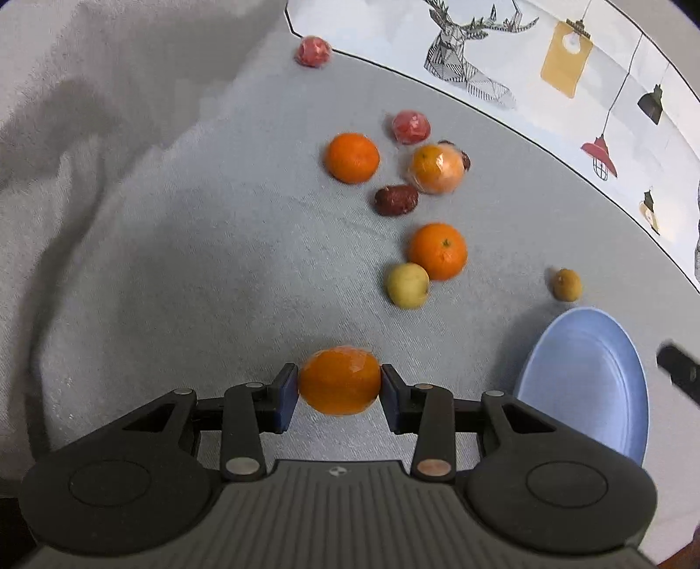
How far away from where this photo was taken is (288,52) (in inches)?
10.28

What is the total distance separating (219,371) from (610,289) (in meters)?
0.36

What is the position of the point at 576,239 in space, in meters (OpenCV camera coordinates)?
(0.240, -0.055, 0.264)

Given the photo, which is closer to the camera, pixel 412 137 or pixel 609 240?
pixel 412 137

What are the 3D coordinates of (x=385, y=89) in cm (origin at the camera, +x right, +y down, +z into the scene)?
(4.5, -20.0, 27.4)

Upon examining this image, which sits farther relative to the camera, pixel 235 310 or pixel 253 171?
pixel 253 171

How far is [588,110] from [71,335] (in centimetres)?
60.6

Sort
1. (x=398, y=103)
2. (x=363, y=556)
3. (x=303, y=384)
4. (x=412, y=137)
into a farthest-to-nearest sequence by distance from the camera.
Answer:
(x=398, y=103) > (x=412, y=137) > (x=303, y=384) > (x=363, y=556)

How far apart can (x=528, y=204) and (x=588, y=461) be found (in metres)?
0.27

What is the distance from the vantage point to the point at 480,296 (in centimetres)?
21.8

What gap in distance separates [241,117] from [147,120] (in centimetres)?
8.2

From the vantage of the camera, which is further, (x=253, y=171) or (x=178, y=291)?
(x=253, y=171)

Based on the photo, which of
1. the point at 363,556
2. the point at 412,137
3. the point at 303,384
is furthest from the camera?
the point at 412,137

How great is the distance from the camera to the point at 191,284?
0.584 ft

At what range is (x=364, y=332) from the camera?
0.19 meters

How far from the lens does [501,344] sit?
0.21m

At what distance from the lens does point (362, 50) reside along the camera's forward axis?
0.29m

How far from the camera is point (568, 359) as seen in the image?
209 mm

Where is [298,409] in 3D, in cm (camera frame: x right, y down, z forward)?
(-2.3, 6.3, 16.9)

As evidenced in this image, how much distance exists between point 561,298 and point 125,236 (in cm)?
33.3

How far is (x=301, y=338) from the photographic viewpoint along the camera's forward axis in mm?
182

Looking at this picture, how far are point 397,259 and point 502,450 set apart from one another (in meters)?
0.16

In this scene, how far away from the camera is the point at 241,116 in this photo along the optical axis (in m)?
0.23
